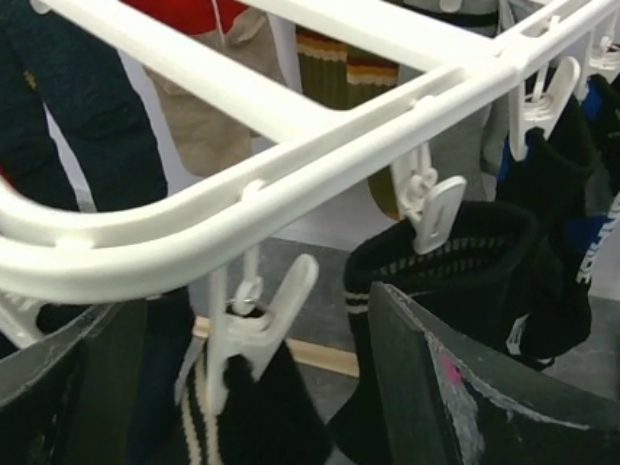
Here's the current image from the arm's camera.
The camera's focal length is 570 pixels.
The picture puts the spot at <125, 203> at a depth of 17 in.
The picture puts the spot at <18, 364> at a depth of 4 in.
The picture puts the spot at <54, 432> at a depth of 3 in.
The picture puts the spot at <165, 280> at a depth of 5 in.
The picture puts the spot at <423, 126> at a depth of 7 in.
The picture puts the spot at <542, 64> at a depth of 9 in.
From where the picture was taken, the spot at <422, 106> is about 7 in away.
The straight-line distance between the spot at <125, 203> and the spot at <542, 64> is 13 in.
